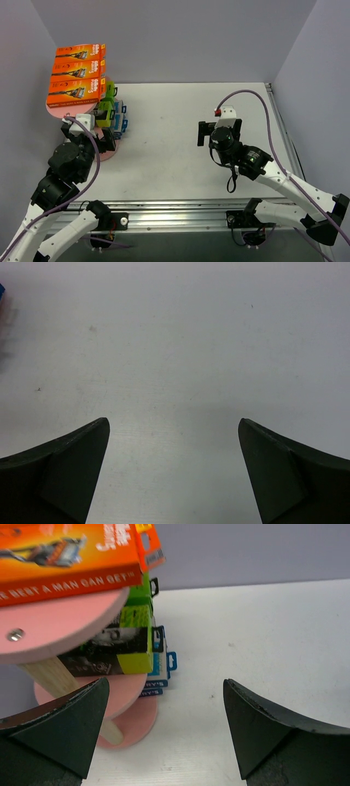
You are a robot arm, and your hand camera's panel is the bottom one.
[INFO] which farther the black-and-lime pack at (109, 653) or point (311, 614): point (311, 614)
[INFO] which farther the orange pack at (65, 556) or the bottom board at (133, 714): bottom board
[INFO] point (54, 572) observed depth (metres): 0.178
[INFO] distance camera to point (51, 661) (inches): 7.7
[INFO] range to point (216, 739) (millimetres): 466
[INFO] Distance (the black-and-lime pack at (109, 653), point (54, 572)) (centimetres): 13.5
